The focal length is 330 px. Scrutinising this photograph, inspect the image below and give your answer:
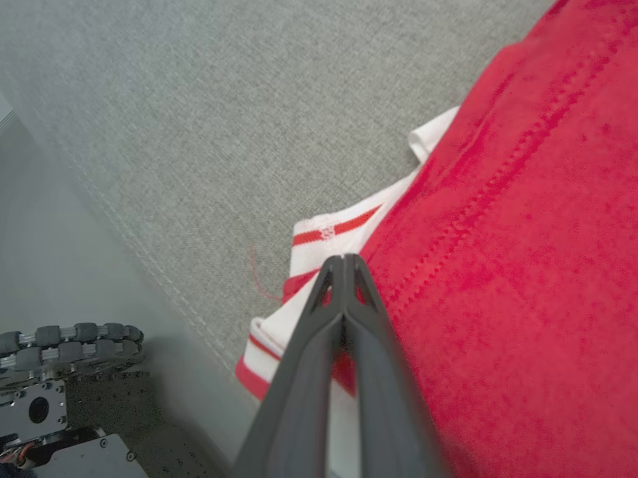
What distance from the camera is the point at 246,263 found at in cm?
13.0

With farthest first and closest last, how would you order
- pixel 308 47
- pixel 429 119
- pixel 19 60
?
pixel 19 60 > pixel 308 47 > pixel 429 119

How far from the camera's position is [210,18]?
0.523ft

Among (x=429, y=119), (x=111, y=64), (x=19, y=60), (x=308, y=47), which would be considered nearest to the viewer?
(x=429, y=119)

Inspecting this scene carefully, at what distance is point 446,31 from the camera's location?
12.7cm

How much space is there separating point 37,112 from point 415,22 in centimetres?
20.8

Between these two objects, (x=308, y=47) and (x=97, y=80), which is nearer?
(x=308, y=47)

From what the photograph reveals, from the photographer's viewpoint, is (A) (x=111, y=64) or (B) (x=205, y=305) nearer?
(B) (x=205, y=305)

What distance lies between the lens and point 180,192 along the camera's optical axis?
14.6 cm

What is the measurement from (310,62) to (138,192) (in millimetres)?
98

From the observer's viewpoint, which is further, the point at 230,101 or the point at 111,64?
the point at 111,64

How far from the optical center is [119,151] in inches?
6.33

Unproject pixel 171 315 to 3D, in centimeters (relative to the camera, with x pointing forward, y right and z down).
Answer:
(14.5, -6.4, 3.4)

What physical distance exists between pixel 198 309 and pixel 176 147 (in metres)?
0.074

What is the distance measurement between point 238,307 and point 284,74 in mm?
100

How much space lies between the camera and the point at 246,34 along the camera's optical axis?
15.1 centimetres

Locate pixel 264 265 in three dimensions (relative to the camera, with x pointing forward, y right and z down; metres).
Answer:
(0.127, -0.021, 0.010)

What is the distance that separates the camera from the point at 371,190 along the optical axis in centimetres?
12.0

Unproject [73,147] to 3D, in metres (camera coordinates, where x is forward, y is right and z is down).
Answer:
(0.173, -0.129, -0.048)

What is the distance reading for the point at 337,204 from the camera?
0.400ft

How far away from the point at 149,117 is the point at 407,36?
0.401 feet

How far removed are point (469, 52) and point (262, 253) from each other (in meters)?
0.112

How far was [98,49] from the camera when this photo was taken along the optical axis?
177 millimetres
